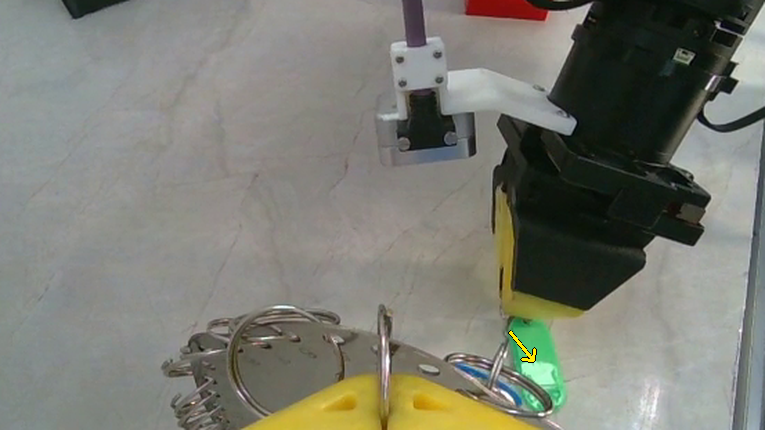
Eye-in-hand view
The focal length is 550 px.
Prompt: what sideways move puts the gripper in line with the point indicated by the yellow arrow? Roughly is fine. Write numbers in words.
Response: Seventy-three millimetres to the right

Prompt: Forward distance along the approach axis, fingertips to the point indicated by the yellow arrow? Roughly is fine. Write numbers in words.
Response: One hundred thirty-four millimetres

